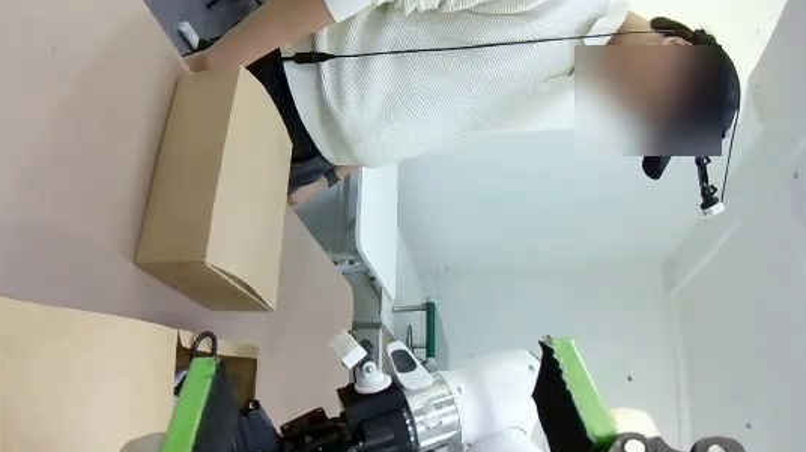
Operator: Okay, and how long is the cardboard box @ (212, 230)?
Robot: Approximately 27.7cm.
